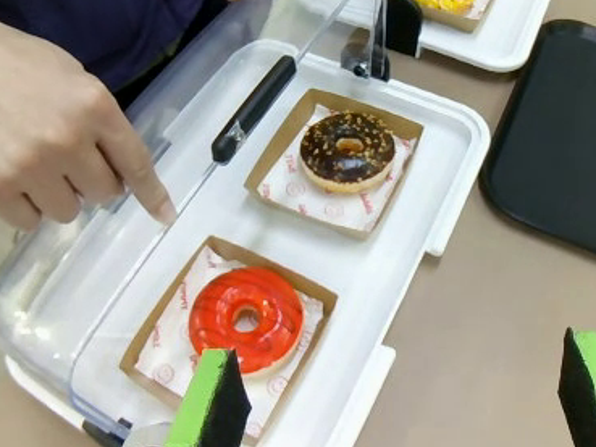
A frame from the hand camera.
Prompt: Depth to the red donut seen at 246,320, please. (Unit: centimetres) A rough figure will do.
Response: 50 cm, roughly.

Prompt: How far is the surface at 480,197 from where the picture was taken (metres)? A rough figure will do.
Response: About 0.57 m.

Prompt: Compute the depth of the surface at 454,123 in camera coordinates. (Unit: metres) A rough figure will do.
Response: Roughly 0.60 m.

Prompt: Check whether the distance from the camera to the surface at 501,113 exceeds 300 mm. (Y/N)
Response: Y

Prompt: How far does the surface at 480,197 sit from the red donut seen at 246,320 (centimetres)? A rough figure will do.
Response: ~26 cm

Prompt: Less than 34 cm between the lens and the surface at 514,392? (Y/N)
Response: N

